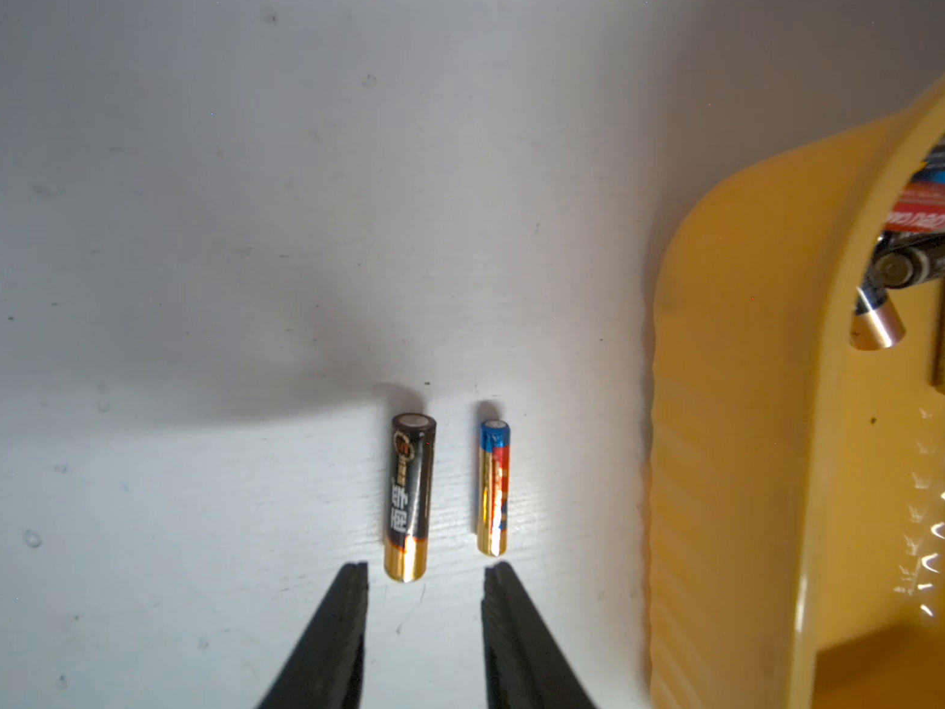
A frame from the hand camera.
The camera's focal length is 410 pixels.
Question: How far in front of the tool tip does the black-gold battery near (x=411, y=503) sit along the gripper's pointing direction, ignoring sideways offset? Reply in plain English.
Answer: Around 0.028m forward.

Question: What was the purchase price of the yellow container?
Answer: The photo cannot show its price.

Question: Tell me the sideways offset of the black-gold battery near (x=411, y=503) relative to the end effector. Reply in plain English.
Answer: I'd say 0.006m left.

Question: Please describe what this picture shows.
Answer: Two cylindrical batteries, one black and gold and the other blue, red and gold, lie on a pale surface in front of two dark gripper fingers, with a yellow container holding more batteries on the right.

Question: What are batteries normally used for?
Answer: They are normally used to supply electrical power to portable devices.

